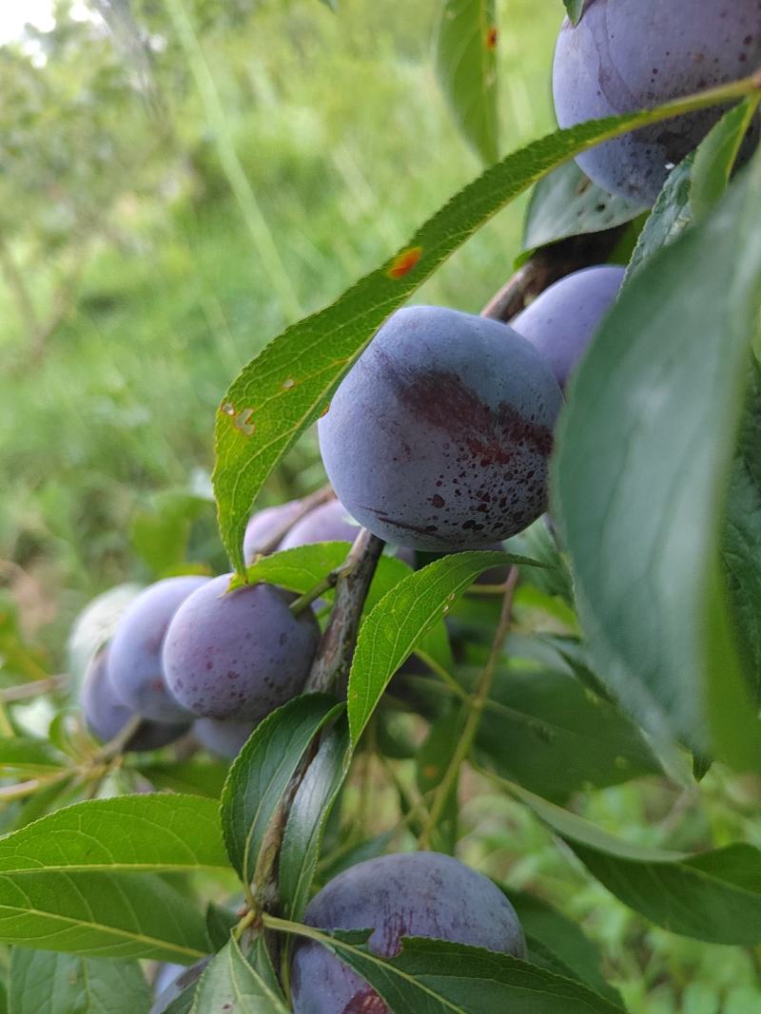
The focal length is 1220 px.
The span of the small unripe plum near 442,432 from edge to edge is 0.04 m.
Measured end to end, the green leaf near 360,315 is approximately 0.11 m.
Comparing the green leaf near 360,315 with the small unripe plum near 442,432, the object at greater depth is the small unripe plum.
